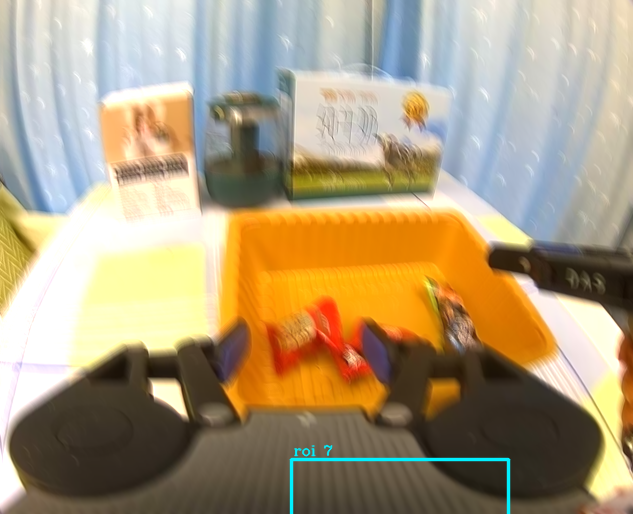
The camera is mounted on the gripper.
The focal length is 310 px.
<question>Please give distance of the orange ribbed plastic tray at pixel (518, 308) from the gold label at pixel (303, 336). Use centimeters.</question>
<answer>20.2 cm.</answer>
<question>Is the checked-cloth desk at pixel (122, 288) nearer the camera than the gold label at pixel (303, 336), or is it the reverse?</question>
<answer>The gold label.</answer>
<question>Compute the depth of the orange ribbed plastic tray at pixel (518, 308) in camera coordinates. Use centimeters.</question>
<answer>23.9 cm.</answer>
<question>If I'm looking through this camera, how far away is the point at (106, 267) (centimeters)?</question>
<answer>31.8 cm.</answer>
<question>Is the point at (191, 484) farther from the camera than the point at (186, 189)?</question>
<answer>No.</answer>
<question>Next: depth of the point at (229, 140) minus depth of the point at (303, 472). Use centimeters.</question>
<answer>34.2 cm.</answer>
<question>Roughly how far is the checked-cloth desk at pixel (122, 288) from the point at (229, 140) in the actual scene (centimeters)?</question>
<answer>24.0 cm.</answer>
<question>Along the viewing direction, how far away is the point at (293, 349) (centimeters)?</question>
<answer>23.5 cm.</answer>
